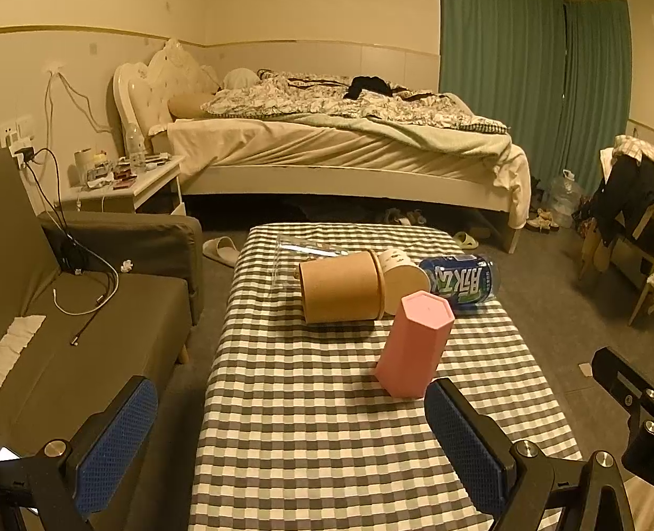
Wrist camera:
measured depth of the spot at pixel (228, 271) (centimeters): 134.2
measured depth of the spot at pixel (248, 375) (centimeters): 31.8
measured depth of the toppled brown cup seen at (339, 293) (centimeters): 35.4
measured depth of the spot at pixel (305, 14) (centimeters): 223.1
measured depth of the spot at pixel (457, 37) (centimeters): 234.6
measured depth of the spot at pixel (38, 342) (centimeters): 52.9
